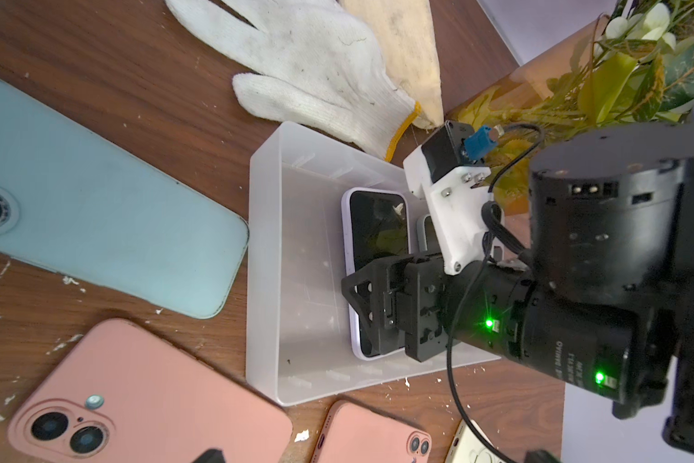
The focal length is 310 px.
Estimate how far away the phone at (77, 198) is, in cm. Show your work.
Physical size ≈ 7.6 cm
Edge pixels: (51, 271), (100, 136)
Size in pixels = √((100 − 51)² + (271 − 136)²) = 144 px
Depth = focal length × physical size ÷ size in pixels = 310 × 7.6 ÷ 144 = 16.4 cm
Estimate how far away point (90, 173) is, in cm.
17.6
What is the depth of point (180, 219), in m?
0.20
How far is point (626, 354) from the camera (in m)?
0.13
